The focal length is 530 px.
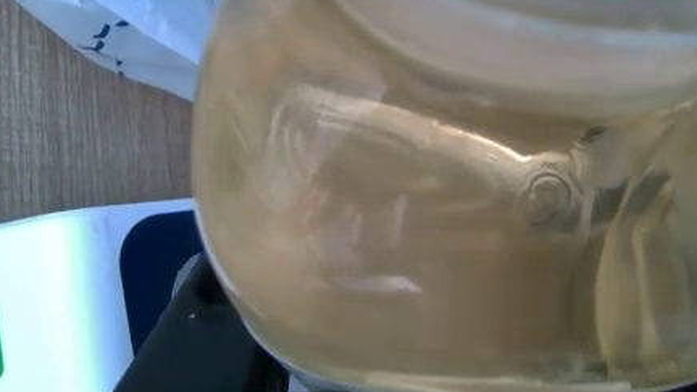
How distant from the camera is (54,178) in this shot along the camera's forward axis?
0.164 metres

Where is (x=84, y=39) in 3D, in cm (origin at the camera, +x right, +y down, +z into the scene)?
(-8.1, -4.9, 16.6)

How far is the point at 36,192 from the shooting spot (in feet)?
0.521

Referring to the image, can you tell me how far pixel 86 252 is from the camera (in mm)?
112

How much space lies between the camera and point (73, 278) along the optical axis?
11.0cm

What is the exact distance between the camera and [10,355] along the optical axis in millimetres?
114

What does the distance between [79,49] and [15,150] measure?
0.041m

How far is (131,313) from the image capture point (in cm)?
12.1

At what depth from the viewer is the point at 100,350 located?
11.1 centimetres

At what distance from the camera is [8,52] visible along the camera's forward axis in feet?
0.524

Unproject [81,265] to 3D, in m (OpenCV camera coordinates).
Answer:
(-0.053, 0.014, 0.111)

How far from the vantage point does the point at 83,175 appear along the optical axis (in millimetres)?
173

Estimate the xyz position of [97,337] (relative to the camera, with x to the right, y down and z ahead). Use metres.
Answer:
(-0.050, 0.028, 0.111)
